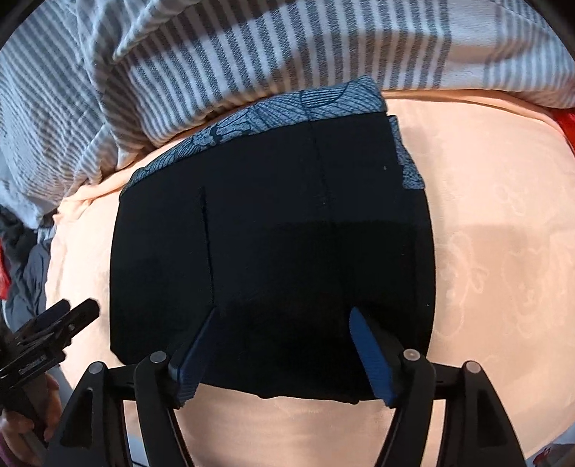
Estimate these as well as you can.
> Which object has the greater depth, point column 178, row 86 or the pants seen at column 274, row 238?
Point column 178, row 86
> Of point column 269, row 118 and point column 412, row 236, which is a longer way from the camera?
Point column 269, row 118
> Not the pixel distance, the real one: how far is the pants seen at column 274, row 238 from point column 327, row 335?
Approx. 5.6 centimetres
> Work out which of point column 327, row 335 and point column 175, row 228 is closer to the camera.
Point column 327, row 335
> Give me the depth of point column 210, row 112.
Approx. 20.9 centimetres
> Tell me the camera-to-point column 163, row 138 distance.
Approx. 24.5 centimetres
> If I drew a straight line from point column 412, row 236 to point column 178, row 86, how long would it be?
Approx. 23.0 centimetres
